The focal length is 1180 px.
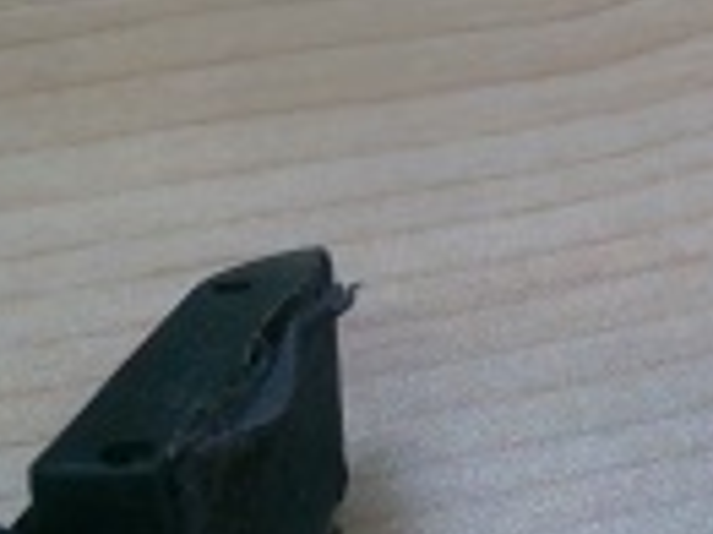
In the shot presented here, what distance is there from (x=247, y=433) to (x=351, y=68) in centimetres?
7.5

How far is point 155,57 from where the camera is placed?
0.14 metres

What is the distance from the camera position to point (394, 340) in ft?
0.39

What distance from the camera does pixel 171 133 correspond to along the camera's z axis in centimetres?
13.8

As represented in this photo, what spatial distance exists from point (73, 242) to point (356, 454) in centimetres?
4.0

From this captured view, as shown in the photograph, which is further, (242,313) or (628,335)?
(628,335)

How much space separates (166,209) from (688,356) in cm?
5.8

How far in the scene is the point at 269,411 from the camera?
0.08 m

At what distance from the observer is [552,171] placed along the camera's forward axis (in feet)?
0.42

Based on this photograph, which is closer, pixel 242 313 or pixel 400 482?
pixel 242 313

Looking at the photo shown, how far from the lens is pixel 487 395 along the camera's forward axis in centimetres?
11.3

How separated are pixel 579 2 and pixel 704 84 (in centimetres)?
2.0

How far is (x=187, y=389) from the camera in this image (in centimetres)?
7.4

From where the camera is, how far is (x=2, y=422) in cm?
12.0

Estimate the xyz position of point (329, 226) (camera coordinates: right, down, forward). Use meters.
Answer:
(-0.002, -0.004, 0.128)

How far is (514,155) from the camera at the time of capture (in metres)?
0.13

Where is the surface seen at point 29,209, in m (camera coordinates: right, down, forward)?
(-0.034, -0.006, 0.135)

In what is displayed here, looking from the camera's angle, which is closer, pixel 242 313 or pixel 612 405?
pixel 242 313

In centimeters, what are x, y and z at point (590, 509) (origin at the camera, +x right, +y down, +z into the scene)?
(2.1, 2.2, 10.5)
